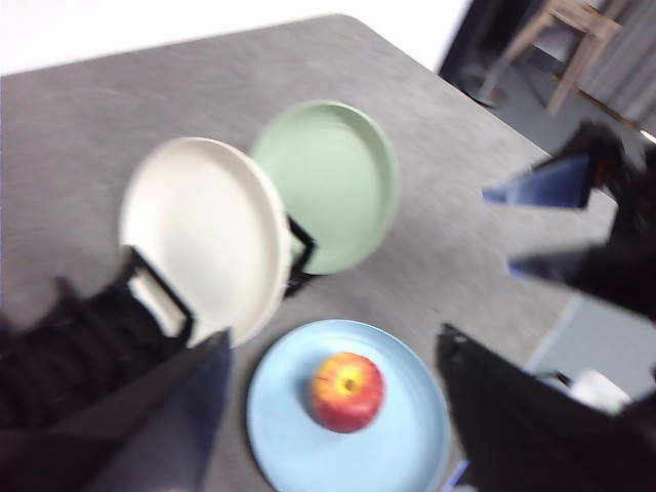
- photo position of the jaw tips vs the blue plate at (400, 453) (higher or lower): higher
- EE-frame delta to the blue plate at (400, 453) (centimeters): 6 right, 28 down, 25 forward
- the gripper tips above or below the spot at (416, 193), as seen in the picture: below
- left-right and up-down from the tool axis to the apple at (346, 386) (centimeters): 1 right, 20 down
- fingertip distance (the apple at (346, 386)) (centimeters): 32
